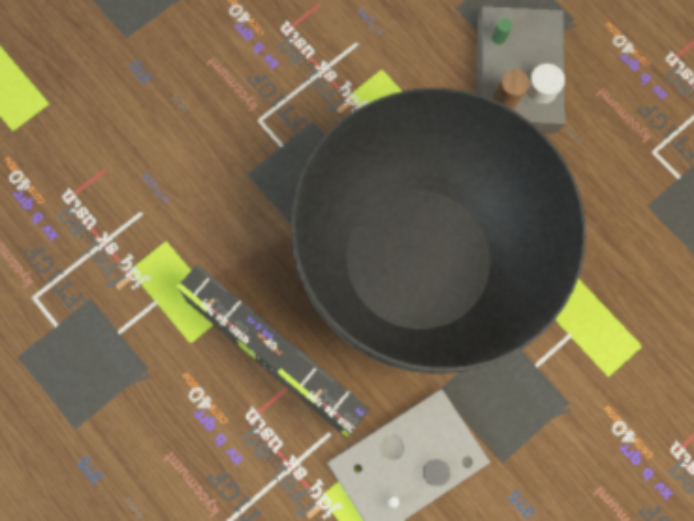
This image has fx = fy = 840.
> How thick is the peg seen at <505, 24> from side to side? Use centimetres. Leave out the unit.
1.5
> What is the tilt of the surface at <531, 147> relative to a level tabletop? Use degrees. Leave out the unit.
84
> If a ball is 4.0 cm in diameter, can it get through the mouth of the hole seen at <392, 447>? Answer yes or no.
No.
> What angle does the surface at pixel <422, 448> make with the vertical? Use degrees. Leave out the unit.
89
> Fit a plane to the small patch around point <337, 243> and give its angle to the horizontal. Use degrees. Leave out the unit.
42
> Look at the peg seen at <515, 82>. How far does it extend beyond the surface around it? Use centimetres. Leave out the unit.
3.9
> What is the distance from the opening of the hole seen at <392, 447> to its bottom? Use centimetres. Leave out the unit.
0.7
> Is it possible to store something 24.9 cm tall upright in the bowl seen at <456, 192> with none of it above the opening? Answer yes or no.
No.
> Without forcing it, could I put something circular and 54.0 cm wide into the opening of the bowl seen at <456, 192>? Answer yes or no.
No.
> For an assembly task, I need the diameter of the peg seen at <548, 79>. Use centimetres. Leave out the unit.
3.2
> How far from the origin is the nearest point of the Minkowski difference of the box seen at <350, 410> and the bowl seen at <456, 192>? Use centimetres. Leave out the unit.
3.2
